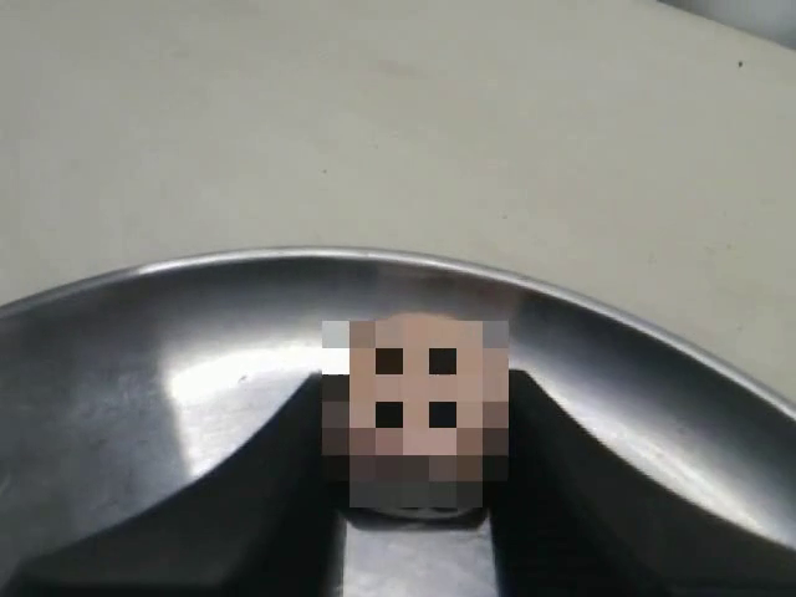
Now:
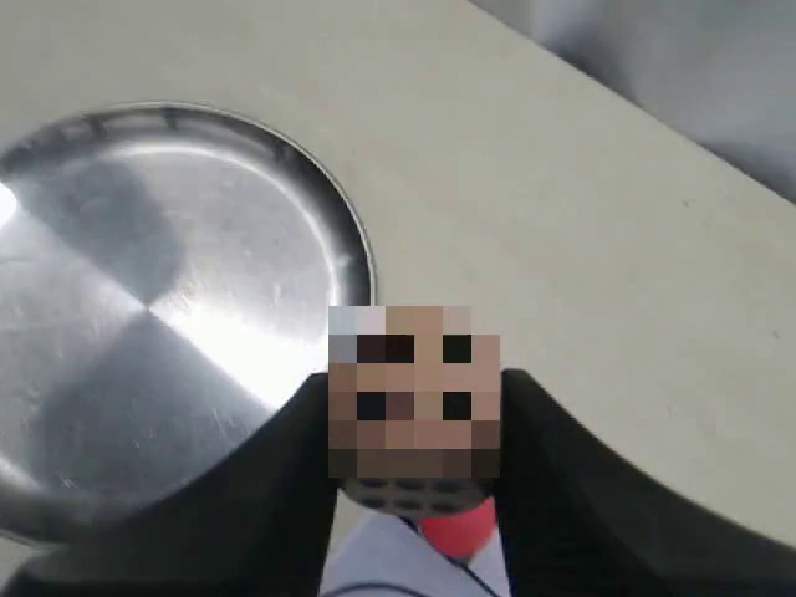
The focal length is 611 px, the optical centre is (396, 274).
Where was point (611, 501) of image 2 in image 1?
on the gripper
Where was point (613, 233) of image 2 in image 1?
out of view
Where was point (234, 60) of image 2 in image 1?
[506, 211]
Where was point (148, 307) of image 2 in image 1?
out of view
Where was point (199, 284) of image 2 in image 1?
out of view
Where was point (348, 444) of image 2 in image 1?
on the gripper
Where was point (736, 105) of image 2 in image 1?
out of view
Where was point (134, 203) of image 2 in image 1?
hidden
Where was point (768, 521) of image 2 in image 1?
out of view
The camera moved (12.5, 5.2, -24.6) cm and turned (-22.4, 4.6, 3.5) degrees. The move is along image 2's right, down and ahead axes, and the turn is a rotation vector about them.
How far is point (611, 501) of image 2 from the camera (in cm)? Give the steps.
Match in image 1: it moves with the camera, so can't triangulate
Depth by eye ≈ 6.7 cm
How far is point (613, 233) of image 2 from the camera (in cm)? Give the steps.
Match in image 1: out of view, so can't triangulate
Depth by eye ≈ 38.7 cm
